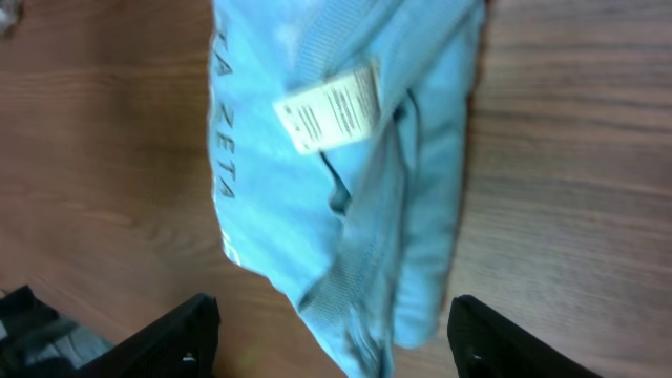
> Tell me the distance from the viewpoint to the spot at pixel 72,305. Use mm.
587 mm
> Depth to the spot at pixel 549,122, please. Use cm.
15.8 cm
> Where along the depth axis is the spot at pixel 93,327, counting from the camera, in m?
0.574 m
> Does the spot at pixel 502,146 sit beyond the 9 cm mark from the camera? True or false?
true
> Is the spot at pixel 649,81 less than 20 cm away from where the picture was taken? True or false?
true
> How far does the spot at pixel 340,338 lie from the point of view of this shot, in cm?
17.6 cm
